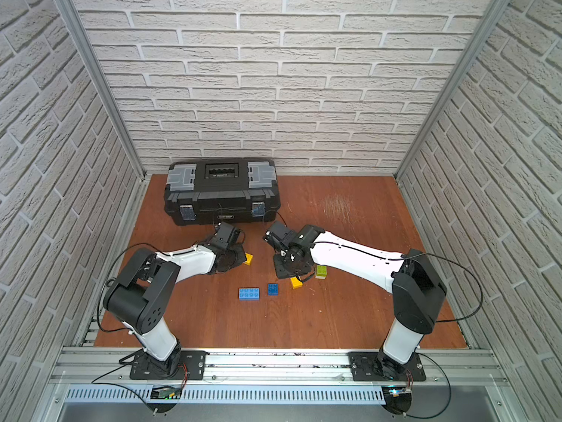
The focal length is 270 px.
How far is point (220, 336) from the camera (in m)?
0.808
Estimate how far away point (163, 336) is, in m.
0.594
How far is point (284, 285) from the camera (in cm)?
90.9
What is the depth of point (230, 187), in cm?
94.6
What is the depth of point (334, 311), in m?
0.856
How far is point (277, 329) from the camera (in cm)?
82.1
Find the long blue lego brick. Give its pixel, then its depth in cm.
(245, 294), 87.2 cm
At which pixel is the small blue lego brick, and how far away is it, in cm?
(273, 289), 87.7 cm
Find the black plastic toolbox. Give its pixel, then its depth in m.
(197, 191), 0.924 m
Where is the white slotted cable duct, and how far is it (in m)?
(143, 393), 0.716 m
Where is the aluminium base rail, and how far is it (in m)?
(247, 368), 0.772 m
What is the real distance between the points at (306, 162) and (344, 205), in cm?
25.7
